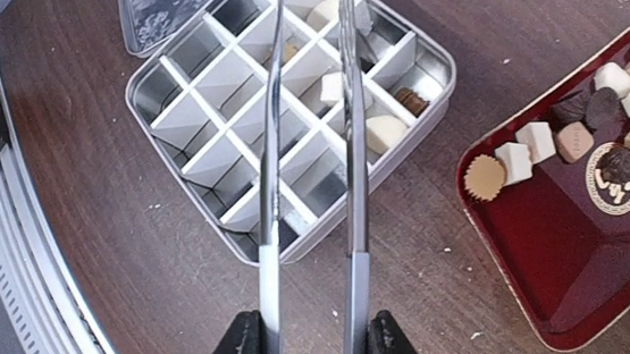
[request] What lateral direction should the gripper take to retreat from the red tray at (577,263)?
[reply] left
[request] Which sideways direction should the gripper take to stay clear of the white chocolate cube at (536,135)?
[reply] left
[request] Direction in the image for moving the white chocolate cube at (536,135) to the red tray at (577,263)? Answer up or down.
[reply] down
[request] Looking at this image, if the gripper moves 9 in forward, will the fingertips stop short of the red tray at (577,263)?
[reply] No.
